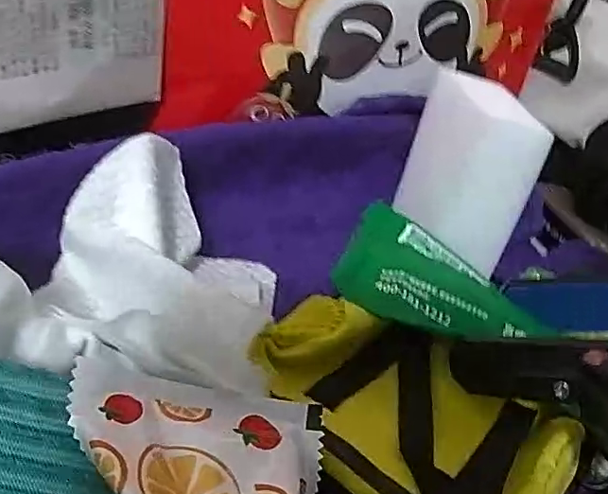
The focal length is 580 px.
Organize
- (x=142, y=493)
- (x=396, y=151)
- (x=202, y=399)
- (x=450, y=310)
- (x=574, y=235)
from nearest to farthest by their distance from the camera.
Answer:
(x=142, y=493)
(x=202, y=399)
(x=450, y=310)
(x=574, y=235)
(x=396, y=151)

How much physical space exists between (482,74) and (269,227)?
169 mm

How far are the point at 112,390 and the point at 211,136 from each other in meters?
0.142

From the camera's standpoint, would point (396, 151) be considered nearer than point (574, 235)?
No

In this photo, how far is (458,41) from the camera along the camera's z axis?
289 millimetres

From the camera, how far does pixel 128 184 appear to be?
0.584 feet

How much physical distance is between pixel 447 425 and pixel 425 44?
196 mm

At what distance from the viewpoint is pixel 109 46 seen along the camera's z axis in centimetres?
20.7

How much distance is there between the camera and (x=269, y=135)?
0.246 m

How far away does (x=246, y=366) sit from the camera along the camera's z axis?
0.146m

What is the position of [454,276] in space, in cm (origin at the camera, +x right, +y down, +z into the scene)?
(5.0, 0.9, 18.8)

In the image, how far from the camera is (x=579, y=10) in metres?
0.309

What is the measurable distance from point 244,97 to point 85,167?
8.0 centimetres

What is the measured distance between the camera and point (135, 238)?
0.168 m

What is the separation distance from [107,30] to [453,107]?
13.0cm

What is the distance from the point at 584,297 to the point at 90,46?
0.655ft

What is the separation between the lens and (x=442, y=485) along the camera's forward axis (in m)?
0.138

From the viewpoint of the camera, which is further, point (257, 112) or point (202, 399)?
point (257, 112)

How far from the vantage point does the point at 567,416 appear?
0.156 m

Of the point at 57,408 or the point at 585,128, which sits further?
the point at 585,128

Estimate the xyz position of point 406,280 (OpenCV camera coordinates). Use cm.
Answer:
(3.2, 1.0, 18.2)

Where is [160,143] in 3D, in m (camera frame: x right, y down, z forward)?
(-0.048, -0.036, 0.192)

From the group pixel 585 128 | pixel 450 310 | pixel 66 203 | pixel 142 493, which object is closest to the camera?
pixel 142 493
